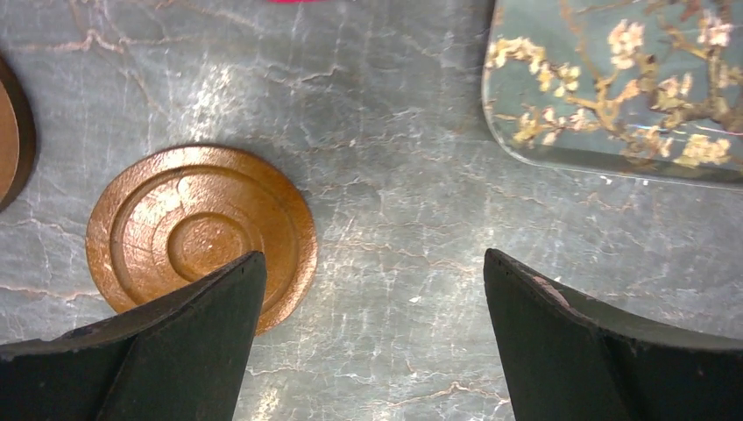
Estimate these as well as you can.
With columns numbered from the right edge, is the column shift that would bring the floral tray seen at (612, 76) to the centre positive or negative?
1: negative
2: positive
2

If the hand sits mid-frame, which side of it, right or left, has more room to spare because of the floral tray seen at (612, 76)?
1: left
2: right
1

